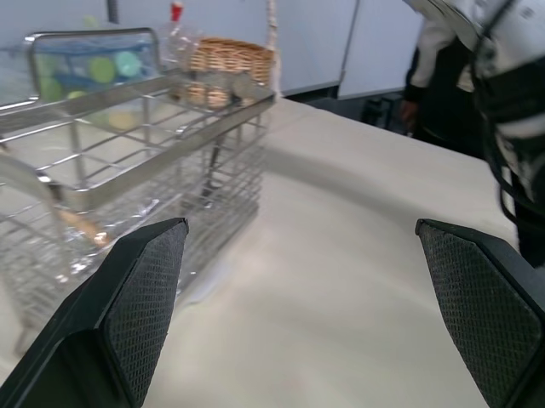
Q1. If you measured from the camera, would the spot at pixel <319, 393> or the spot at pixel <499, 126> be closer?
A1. the spot at pixel <319, 393>

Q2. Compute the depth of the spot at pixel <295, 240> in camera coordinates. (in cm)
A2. 33.8 centimetres

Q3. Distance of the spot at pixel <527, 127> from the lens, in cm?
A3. 23.9 centimetres

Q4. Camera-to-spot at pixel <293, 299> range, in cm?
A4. 27.3 centimetres

